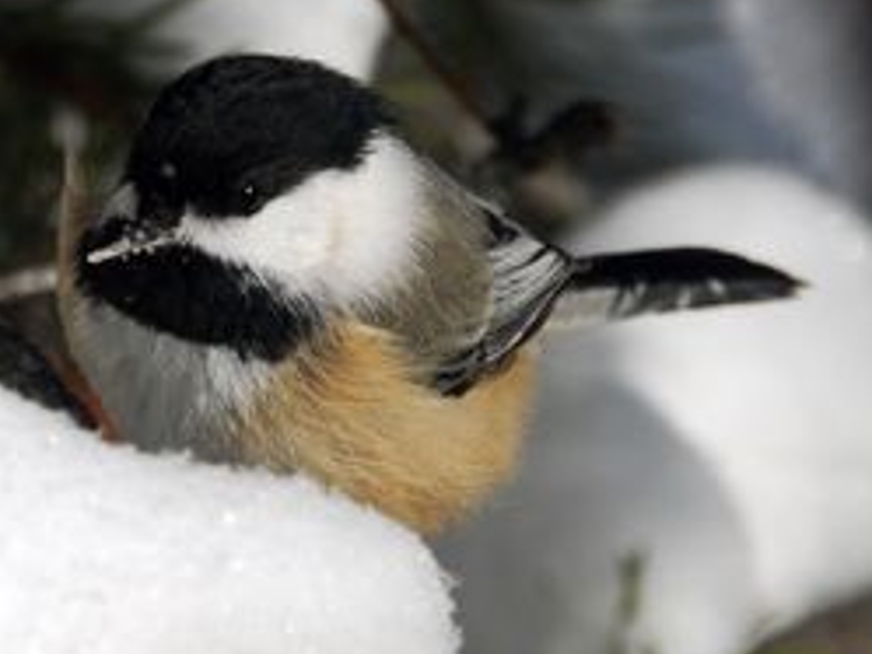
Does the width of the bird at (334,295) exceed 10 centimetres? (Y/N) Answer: N
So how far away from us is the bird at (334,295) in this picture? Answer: 49.1 centimetres
